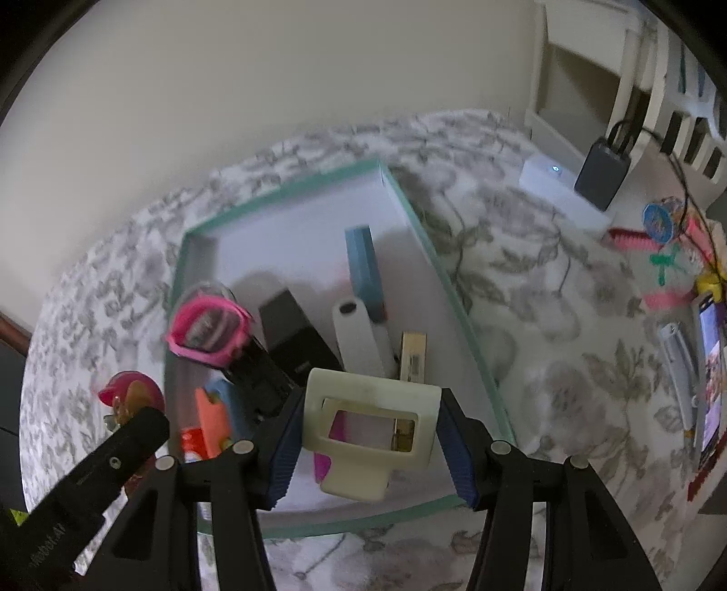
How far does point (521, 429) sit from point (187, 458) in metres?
0.239

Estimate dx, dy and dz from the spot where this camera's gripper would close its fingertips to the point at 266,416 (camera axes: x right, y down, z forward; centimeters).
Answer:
(-6.6, 2.4, 3.3)

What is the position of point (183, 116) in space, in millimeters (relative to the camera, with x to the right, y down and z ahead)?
(-298, -329, 284)

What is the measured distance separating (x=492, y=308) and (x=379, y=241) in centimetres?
11.1

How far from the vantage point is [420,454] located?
0.315ft

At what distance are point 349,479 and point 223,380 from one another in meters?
0.129

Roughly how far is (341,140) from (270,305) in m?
0.291

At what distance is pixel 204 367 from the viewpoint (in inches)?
8.26

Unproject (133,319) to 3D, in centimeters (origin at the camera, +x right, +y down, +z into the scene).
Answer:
(-29.1, -0.1, 25.6)

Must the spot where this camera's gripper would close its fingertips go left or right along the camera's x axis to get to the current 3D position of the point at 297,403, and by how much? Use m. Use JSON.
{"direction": "left", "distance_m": 0.029}

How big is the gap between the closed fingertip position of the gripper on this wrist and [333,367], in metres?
0.054

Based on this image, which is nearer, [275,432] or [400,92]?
[275,432]

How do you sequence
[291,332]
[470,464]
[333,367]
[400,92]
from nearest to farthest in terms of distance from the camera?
1. [470,464]
2. [291,332]
3. [333,367]
4. [400,92]

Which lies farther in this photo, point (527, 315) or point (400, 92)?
point (400, 92)

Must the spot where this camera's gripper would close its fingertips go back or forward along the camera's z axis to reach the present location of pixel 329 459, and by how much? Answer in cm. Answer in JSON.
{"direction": "forward", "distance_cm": 3.2}

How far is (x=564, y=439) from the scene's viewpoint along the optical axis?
0.148m

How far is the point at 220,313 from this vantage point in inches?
7.56

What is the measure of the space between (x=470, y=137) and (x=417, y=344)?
31.9 centimetres

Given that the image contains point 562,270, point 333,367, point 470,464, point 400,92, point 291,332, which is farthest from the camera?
point 400,92

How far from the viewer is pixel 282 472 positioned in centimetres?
7.7

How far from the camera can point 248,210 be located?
10.34 inches

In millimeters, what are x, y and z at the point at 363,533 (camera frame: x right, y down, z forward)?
(-3, 139, 144)

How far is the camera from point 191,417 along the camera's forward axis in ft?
0.625

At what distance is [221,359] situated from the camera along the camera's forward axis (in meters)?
0.163

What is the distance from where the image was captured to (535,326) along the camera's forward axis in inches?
7.36

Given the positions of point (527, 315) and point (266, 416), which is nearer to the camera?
point (266, 416)

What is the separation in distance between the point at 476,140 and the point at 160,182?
0.540 m
